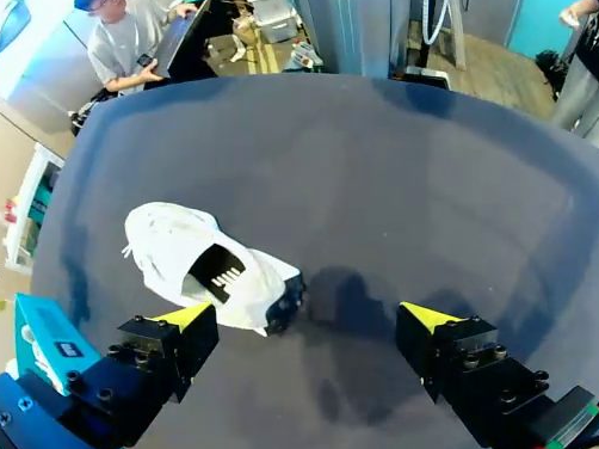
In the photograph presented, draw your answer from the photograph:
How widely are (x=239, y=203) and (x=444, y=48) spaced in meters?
1.942

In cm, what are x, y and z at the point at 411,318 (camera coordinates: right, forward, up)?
(4.8, 9.7, -4.1)

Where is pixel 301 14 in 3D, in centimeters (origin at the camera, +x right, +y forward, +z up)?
(-0.1, 58.5, 64.8)

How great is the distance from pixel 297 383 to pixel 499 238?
321 mm

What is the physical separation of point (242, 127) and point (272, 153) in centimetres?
8.7

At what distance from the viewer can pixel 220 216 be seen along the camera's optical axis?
14.16 inches

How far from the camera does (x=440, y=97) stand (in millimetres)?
337

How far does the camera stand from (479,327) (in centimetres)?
6.7

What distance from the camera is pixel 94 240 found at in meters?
0.423

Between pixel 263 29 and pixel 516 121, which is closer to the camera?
pixel 516 121

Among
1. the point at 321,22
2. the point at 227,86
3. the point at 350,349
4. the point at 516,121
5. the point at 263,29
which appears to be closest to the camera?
the point at 350,349

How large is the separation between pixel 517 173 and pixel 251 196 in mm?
411

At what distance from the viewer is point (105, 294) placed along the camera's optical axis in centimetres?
37.5

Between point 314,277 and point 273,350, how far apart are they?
10.7 cm

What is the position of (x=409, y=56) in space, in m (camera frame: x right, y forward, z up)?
(0.680, 1.199, 1.032)

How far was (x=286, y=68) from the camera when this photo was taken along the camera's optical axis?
105.5cm

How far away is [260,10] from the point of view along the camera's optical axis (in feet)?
4.407

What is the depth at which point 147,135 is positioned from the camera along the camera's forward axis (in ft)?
1.543

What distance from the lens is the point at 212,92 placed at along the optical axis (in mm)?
455

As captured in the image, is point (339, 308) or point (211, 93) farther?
point (211, 93)

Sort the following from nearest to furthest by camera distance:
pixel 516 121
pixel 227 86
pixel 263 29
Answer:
pixel 516 121, pixel 227 86, pixel 263 29

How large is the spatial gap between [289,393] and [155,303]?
0.243 meters

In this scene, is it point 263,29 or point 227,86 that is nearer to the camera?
point 227,86
